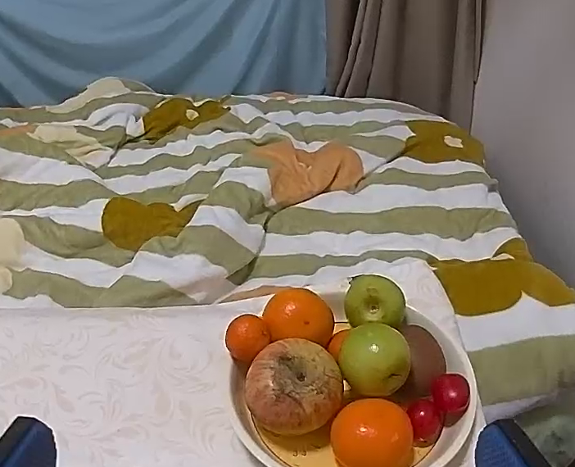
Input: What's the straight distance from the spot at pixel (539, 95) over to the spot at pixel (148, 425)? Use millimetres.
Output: ~1069 mm
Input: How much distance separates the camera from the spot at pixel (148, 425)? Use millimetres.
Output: ~371 mm
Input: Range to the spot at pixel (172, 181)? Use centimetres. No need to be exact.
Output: ~101 cm
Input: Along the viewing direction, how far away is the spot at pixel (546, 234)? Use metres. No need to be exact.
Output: ~1.04 m
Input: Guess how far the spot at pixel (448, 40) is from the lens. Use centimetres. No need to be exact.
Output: ~138 cm
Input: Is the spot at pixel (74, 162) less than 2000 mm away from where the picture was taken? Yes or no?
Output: yes
